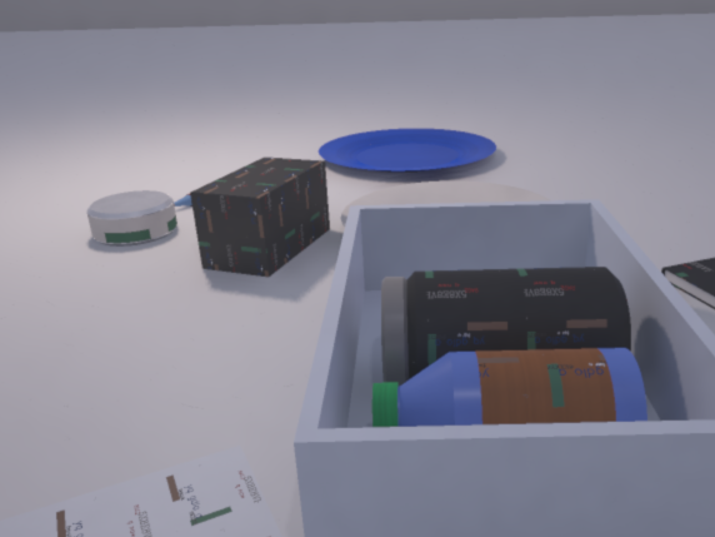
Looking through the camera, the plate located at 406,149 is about 101cm away.
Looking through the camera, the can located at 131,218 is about 69cm away.
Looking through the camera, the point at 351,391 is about 43cm away.
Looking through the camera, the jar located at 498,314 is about 38cm away.
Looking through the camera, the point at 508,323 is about 37cm away.
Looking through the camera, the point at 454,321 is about 38cm away.
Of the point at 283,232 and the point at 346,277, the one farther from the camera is the point at 283,232.
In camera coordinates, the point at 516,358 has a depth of 34cm.
